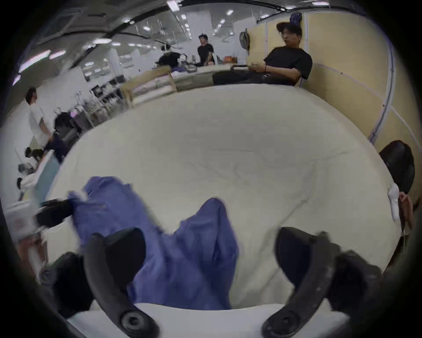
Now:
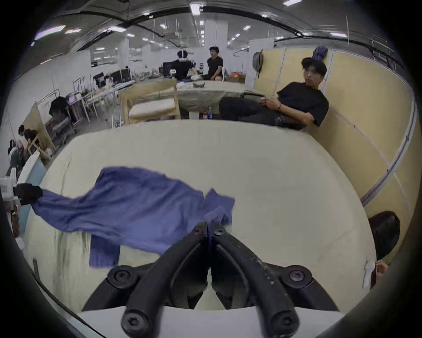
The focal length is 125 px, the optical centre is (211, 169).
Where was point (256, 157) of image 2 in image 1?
[246, 100]
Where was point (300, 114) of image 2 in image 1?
[285, 70]
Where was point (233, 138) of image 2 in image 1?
[224, 93]
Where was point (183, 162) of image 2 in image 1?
[180, 112]
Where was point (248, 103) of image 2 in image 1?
[238, 73]
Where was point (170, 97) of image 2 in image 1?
[167, 85]
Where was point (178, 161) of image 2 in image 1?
[176, 113]
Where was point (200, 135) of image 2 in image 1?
[194, 97]
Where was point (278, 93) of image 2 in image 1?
[265, 60]
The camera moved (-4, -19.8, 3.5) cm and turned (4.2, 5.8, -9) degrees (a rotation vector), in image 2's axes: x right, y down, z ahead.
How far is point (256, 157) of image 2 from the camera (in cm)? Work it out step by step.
Match in image 1: (246, 100)
Lens distortion: too large to triangulate
Depth by eye ~ 49.3 cm
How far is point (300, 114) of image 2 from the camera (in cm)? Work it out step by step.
Match in image 1: (285, 70)
Lens distortion: too large to triangulate
Depth by eye ~ 71.2 cm
